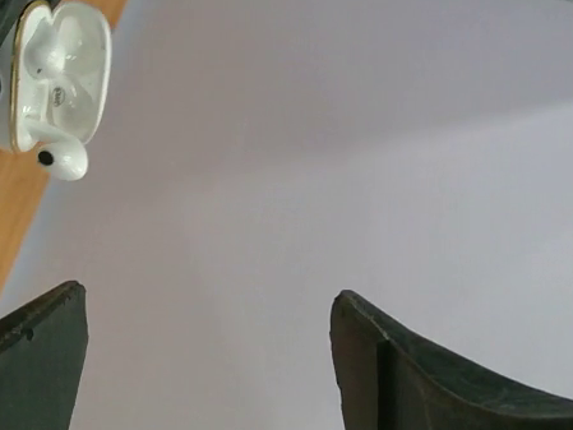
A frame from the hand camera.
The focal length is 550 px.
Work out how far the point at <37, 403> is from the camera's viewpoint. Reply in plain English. In this image, the depth of the point at <37, 403> is roughly 4.1 inches.
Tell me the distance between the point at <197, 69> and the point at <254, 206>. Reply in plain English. The segment joining the point at <197, 69> and the point at <254, 206> has a length of 9.0 inches.
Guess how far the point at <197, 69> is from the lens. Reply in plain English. The point at <197, 69> is at a depth of 32.3 inches.
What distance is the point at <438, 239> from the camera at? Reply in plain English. The depth of the point at <438, 239> is 29.9 inches.
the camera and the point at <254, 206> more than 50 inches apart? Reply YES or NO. NO.
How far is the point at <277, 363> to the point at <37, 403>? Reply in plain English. The estimated distance from the point at <37, 403> to the point at <277, 363> is 25.3 inches.
